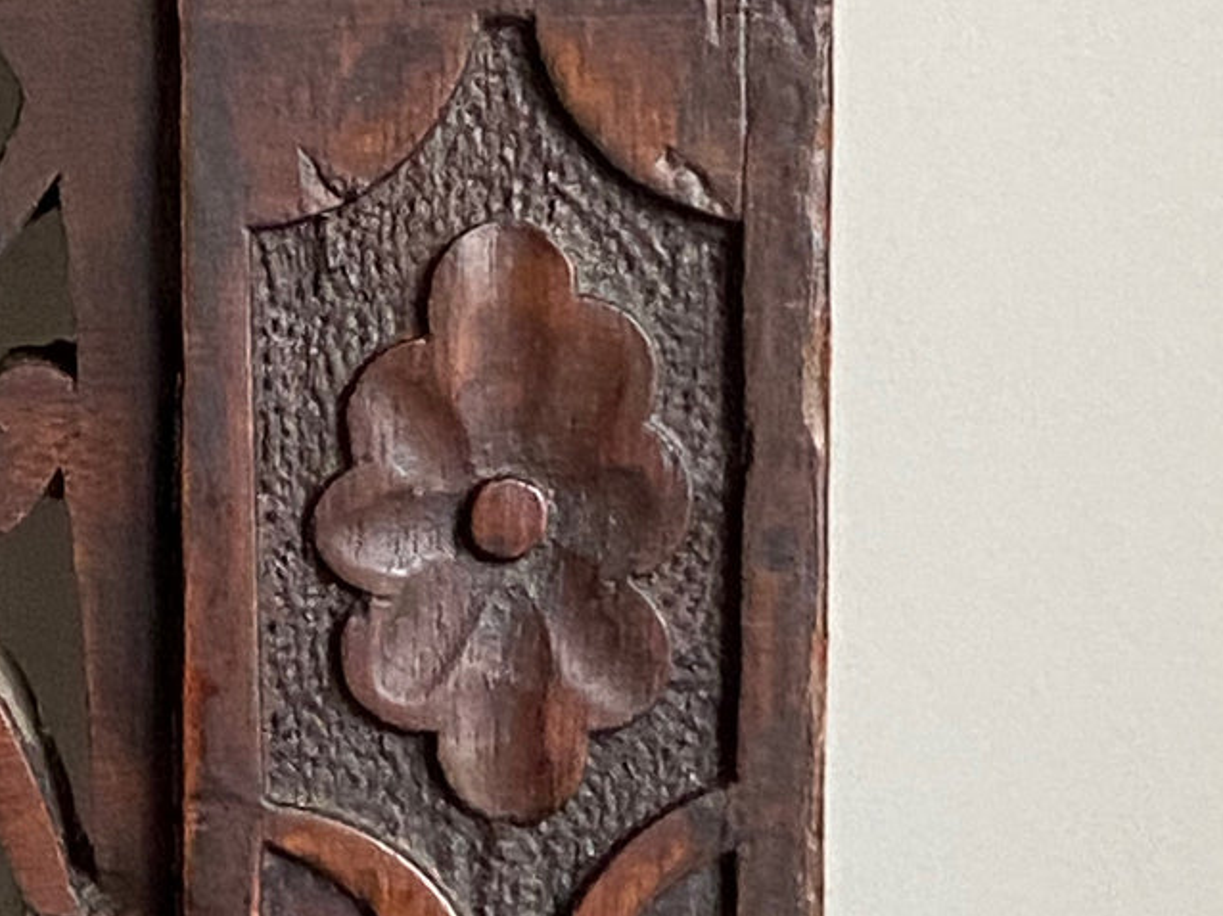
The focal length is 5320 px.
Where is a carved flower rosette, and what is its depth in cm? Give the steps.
Pixel: (510, 526)
Endpoints: (503, 819), (510, 225)
Apparent size = √((510 - 503)² + (819 - 225)²) = 594 px
Actual size ≈ 5.4 cm
Depth = focal length · actual size / apparent size = 5320 · 5.4 / 594 = 48.4 cm
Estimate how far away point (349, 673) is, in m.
0.483
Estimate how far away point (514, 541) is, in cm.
48.2
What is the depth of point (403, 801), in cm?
48.7
